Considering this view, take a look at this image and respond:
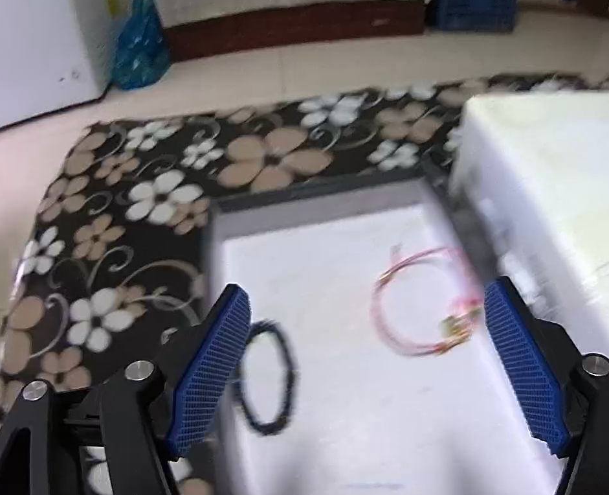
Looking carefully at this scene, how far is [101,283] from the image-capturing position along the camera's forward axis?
0.299m

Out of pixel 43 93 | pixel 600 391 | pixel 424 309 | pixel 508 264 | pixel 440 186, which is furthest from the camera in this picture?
pixel 43 93

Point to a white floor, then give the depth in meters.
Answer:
(284,56), 1.460 meters

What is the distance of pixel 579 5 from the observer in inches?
74.06

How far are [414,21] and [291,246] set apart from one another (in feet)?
5.108

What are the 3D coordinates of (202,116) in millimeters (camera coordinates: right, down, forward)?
(-123, -148, 439)

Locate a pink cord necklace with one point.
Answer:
(422, 310)

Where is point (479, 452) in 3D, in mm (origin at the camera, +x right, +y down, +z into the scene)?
(93, 121, 191)

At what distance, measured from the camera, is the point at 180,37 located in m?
1.449

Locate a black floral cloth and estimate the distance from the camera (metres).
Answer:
[144, 212], 0.345 metres

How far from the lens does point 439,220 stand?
0.283m

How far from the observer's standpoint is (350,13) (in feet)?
4.654

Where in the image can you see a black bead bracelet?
(267, 381)

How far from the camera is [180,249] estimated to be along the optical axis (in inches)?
12.42

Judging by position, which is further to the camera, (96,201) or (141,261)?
(96,201)

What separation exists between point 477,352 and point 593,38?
229.2 cm

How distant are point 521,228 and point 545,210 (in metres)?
0.026

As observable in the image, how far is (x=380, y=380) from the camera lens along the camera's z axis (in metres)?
0.229

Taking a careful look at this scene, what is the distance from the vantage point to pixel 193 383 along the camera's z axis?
80mm

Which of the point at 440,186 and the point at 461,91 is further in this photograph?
the point at 461,91

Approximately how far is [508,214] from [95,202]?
14.33 inches
